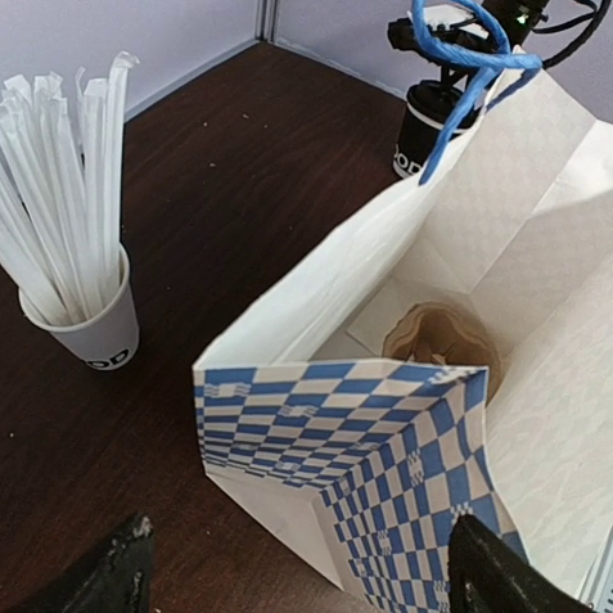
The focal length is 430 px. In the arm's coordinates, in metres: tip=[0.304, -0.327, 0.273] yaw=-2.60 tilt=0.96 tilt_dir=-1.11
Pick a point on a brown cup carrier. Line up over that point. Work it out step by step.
Brown cup carrier: pixel (433, 336)
Going straight down, the gripper lands at: (267, 545)
Offset right in the picture: about 0.150 m
Offset up in the picture: about 0.185 m
Picture right, in the arm's axes = (cos(yaw), sin(yaw)) = (cos(-2.60), sin(-2.60)) = (-0.857, -0.516)
Picture up, in the arm's axes = (-sin(yaw), cos(yaw)) = (0.516, -0.857)
Move = offset right * picture right + offset up * picture up = 0.150 * (-0.857, -0.516) + 0.185 * (0.516, -0.857) = (-0.033, -0.236) m
New position = tip + move = (0.304, -0.327) + (-0.033, -0.236) = (0.271, -0.563) m
Distance to move = sqrt((-0.033)^2 + (-0.236)^2) = 0.238 m
Lined up before moving (within 0.02 m)? 0.238 >= 0.02, so no
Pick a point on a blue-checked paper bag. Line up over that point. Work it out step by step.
Blue-checked paper bag: pixel (550, 228)
Going straight down, the gripper lands at: (267, 545)
Offset right in the picture: about 0.187 m
Offset up in the picture: about 0.190 m
Picture right, in the arm's axes = (cos(yaw), sin(yaw)) = (cos(-2.60), sin(-2.60)) = (-0.857, -0.516)
Picture up, in the arm's axes = (-sin(yaw), cos(yaw)) = (0.516, -0.857)
Move = offset right * picture right + offset up * picture up = 0.187 * (-0.857, -0.516) + 0.190 * (0.516, -0.857) = (-0.062, -0.259) m
New position = tip + move = (0.304, -0.327) + (-0.062, -0.259) = (0.242, -0.586) m
Distance to move = sqrt((-0.062)^2 + (-0.259)^2) = 0.266 m
Lined up before moving (within 0.02 m)? 0.266 >= 0.02, so no
